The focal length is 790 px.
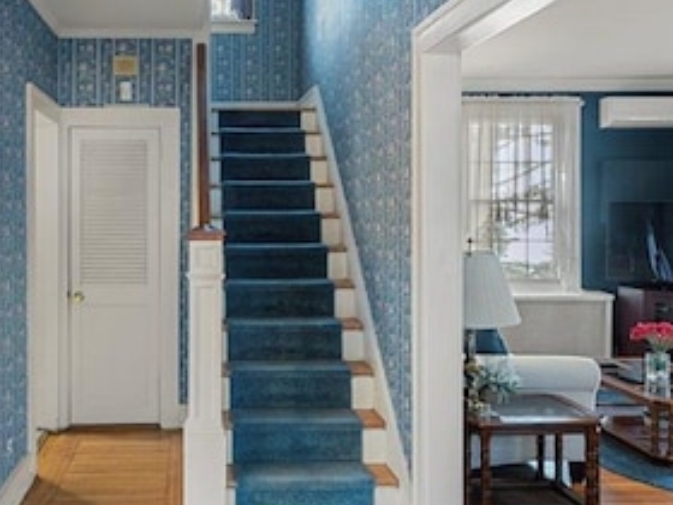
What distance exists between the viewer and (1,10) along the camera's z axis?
3.21 meters

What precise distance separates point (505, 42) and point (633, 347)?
2946mm

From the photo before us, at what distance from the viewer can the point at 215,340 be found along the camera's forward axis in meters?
3.40

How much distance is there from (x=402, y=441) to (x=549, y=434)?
0.64 meters

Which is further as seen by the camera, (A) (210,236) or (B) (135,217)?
(B) (135,217)

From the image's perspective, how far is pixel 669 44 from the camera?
232 inches

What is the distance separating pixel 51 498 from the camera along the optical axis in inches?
147

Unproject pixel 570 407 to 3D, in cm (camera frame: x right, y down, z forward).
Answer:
(105, 70, 391)

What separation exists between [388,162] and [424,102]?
0.63 m

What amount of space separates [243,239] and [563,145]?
3.51 metres

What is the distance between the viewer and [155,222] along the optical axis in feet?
16.1

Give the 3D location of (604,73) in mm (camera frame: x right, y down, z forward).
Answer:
(2210, -1531, 6981)

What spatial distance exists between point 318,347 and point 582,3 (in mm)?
2466

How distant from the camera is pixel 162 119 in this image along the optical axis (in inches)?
189

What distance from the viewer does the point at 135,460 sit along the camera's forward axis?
432 cm

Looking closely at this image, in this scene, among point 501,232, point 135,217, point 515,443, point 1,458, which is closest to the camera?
point 1,458

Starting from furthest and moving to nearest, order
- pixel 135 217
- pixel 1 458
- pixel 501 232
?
pixel 501 232, pixel 135 217, pixel 1 458

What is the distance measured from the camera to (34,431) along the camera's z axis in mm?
4072

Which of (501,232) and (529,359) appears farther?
(501,232)

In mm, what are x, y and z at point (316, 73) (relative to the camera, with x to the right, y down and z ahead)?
(-173, -1371, 5960)

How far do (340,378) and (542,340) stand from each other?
330 centimetres

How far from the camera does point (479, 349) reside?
4.15m
